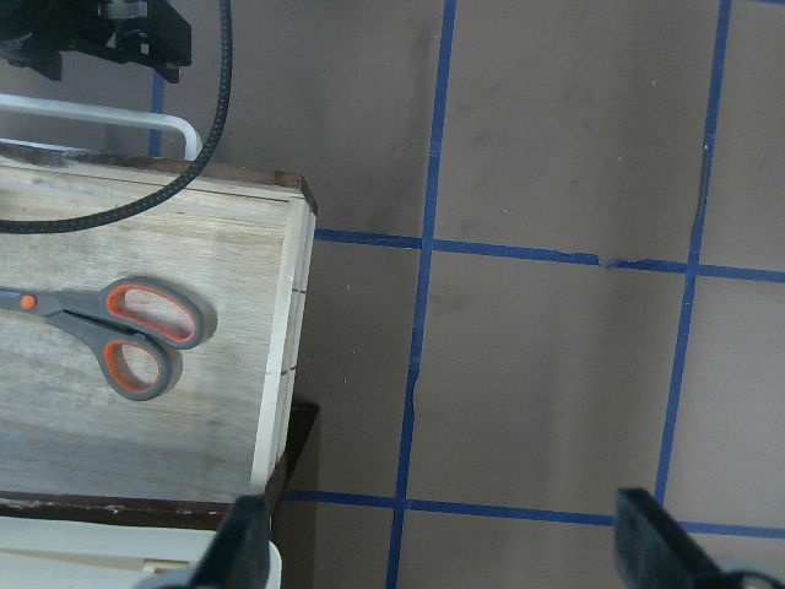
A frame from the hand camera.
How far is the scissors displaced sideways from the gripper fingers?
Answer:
212 millimeters to the left or so.
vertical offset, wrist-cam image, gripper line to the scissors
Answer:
Target offset 19 millimeters up.
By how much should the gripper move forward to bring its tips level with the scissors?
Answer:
225 millimeters.
